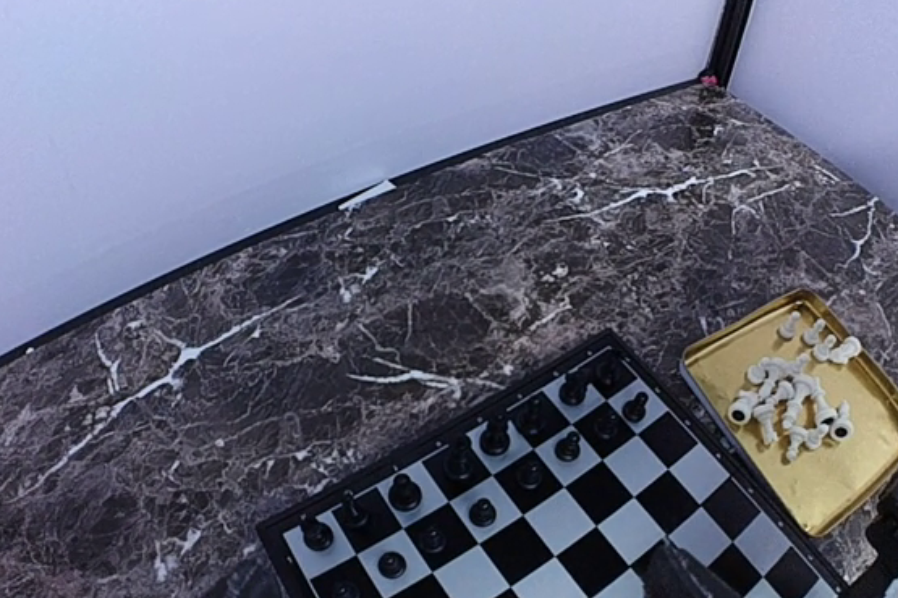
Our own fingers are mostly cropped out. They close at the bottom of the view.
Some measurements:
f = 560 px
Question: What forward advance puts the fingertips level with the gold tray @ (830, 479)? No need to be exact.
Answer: ~0.18 meters.

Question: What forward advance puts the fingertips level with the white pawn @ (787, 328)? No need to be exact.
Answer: ~0.30 meters.

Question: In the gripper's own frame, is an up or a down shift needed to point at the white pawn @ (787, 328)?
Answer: Down.

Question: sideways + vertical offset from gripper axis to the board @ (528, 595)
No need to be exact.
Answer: Right by 0.04 meters, down by 0.18 meters.

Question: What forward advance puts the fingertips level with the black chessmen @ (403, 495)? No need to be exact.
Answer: ~0.17 meters.

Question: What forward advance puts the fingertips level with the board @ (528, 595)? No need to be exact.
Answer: ~0.12 meters.

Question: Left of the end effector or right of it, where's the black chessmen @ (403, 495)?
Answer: Left.

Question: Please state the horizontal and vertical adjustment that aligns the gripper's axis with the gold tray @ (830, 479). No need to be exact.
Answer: Right by 0.27 meters, down by 0.17 meters.

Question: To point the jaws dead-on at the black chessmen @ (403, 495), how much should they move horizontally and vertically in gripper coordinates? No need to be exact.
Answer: Left by 0.03 meters, down by 0.14 meters.

